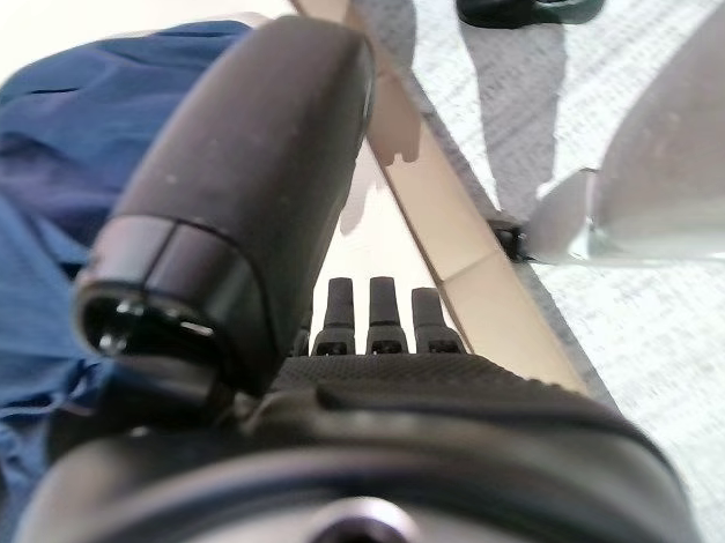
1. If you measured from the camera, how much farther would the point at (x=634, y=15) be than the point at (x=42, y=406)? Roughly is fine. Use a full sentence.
The depth of the point at (x=634, y=15) minus the depth of the point at (x=42, y=406) comes out to 31 centimetres.
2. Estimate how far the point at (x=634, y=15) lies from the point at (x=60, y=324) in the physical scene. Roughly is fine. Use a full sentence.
The distance of the point at (x=60, y=324) from the point at (x=634, y=15) is about 73 centimetres.
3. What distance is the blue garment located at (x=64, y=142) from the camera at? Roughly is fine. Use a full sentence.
From the lens, the blue garment located at (x=64, y=142) is about 20 centimetres away.
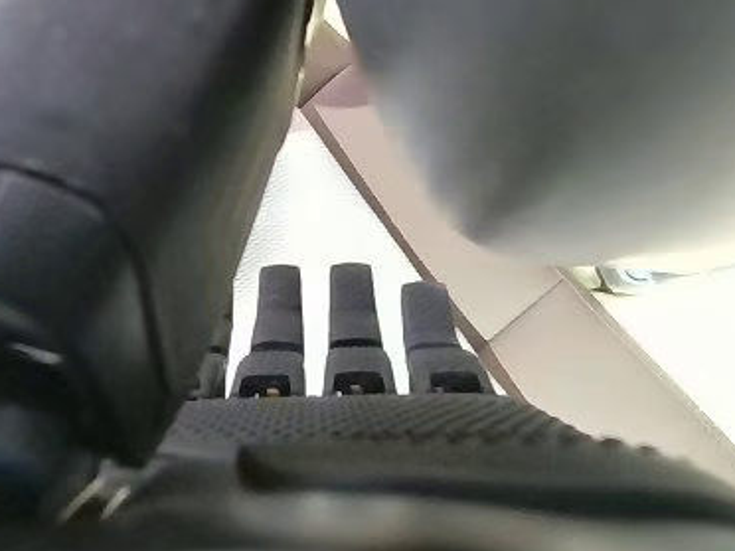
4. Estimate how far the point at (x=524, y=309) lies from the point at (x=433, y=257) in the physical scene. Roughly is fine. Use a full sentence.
The distance of the point at (x=433, y=257) from the point at (x=524, y=309) is about 6 centimetres.
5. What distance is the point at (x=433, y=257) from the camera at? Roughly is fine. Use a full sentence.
From the lens, the point at (x=433, y=257) is about 40 centimetres away.
